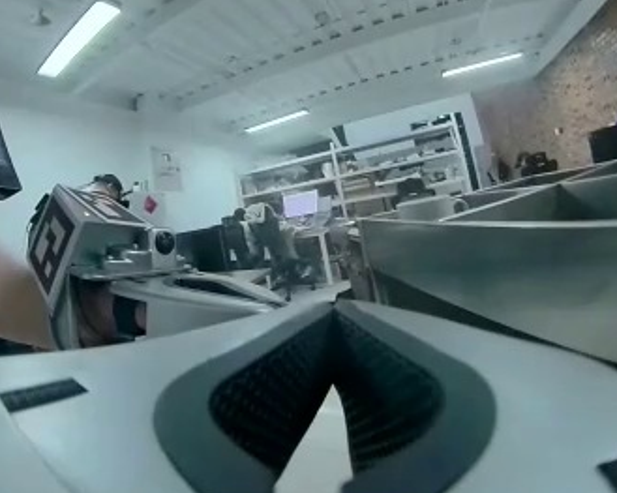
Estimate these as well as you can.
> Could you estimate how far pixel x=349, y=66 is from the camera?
2.976 m
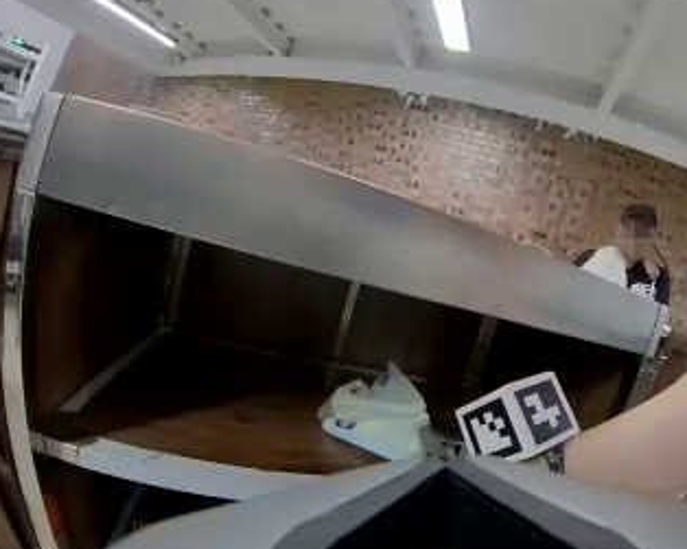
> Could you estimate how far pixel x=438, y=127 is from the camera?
2.460 m
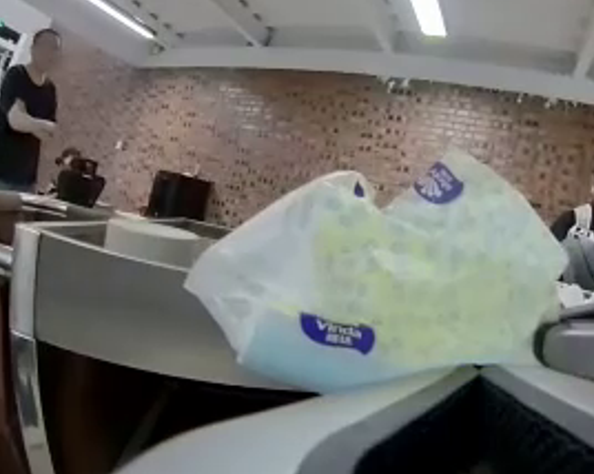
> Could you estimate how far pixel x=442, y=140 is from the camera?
2.323 m
